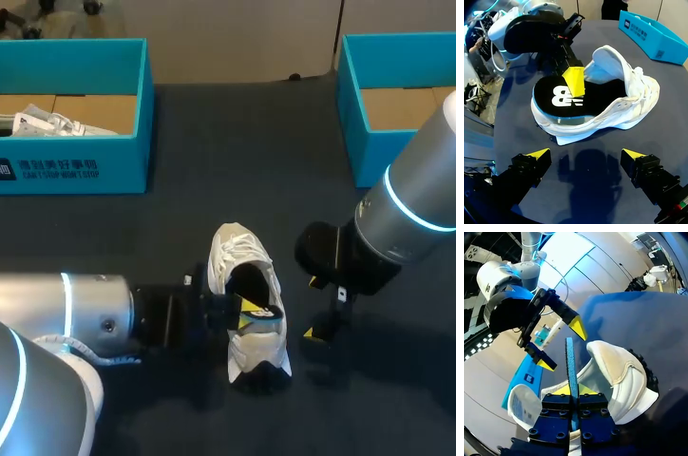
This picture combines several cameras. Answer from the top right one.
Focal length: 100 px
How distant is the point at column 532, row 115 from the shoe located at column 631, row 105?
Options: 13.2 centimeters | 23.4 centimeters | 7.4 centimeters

23.4 centimeters

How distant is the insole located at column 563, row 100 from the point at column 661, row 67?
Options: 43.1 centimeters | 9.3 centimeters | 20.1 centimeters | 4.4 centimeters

43.1 centimeters

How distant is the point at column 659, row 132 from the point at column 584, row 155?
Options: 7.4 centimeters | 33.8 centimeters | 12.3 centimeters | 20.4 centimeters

20.4 centimeters

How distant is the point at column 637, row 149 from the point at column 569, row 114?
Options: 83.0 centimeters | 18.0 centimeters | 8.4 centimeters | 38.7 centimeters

18.0 centimeters

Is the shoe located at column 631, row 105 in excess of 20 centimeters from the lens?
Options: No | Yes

No

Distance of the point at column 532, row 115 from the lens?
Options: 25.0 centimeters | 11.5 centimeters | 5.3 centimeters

25.0 centimeters

